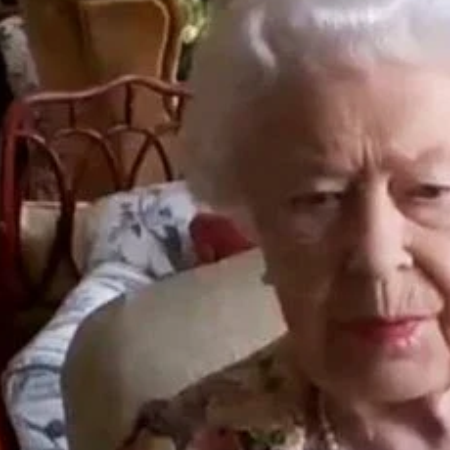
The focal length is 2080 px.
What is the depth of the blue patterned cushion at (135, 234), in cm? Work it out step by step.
Opposite edges: (86, 256), (194, 256)
Actual span ≈ 15.3 cm
Apparent span = 194 - 86 = 108 px
Distance = focal length · actual span / apparent span = 2080 · 15.3 / 108 = 294.7 cm
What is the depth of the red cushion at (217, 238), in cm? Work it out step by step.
Opposite edges: (198, 262), (253, 243)
Actual span ≈ 7.5 cm
Apparent span = √((253 - 198)² + (262 - 243)²) = 58 px
Distance = focal length · actual span / apparent span = 2080 · 7.5 / 58 = 269.0 cm
